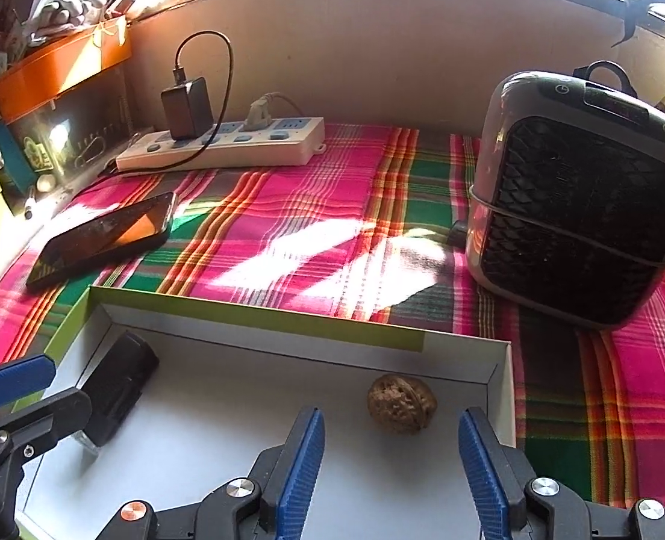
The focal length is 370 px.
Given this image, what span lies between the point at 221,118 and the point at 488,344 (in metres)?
0.367

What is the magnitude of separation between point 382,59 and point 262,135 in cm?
17.5

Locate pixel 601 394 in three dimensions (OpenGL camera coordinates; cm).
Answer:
(14.2, -6.3, -15.1)

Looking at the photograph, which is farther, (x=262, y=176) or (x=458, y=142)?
(x=458, y=142)

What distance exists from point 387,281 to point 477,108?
29.7cm

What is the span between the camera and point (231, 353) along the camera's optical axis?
19.3 cm

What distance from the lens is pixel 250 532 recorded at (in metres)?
0.064

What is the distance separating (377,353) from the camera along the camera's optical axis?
0.548 ft

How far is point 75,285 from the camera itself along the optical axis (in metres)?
0.259

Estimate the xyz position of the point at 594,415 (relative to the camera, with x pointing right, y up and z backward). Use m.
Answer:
(0.132, -0.071, -0.144)

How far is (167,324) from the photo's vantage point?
7.82 inches

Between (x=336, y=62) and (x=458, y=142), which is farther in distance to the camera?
(x=336, y=62)

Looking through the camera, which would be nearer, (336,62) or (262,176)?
(262,176)

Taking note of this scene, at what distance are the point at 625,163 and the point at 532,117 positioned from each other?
1.82 inches

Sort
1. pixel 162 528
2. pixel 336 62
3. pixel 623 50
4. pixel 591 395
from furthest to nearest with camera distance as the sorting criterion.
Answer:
pixel 336 62
pixel 623 50
pixel 591 395
pixel 162 528

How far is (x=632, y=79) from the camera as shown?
0.280m

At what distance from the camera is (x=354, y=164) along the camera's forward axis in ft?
1.139

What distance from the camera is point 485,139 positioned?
171 millimetres

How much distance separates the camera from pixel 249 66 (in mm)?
452

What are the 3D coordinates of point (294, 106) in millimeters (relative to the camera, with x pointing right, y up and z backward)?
(-52, 205, -433)

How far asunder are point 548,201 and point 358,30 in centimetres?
35.5

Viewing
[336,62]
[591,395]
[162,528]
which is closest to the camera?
[162,528]

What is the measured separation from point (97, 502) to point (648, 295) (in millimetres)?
308
